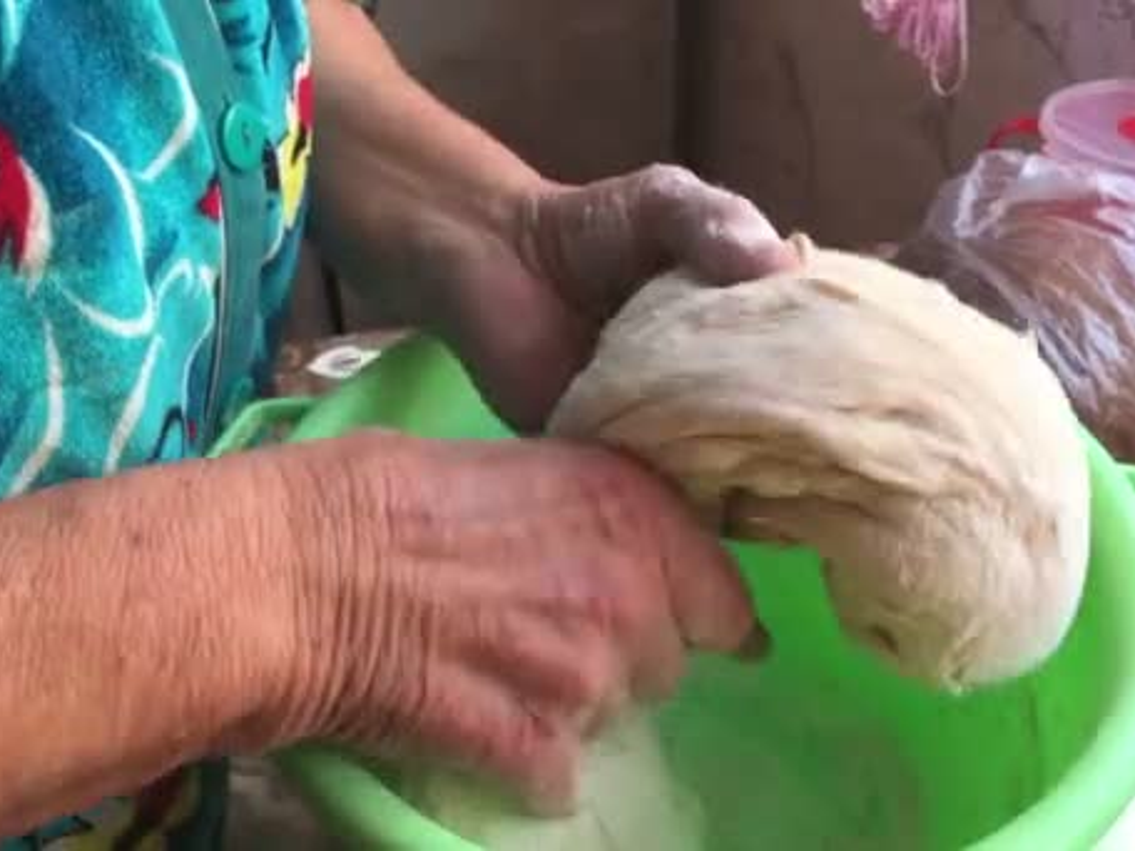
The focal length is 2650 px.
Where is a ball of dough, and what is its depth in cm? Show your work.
Pixel: (859, 451)
Opposite edges: (625, 307), (1078, 581)
Size in the image = sqrt((1078 - 625)^2 + (581 - 307)^2) = 529 px
True size: about 20.0 cm
Depth = focal length * true size / size in the image = 2650 * 20.0 / 529 = 100.2 cm
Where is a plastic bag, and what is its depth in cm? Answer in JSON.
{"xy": [1069, 284], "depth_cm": 139.0}
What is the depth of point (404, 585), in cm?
95.5
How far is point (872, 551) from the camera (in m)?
1.001
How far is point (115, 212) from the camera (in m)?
0.994
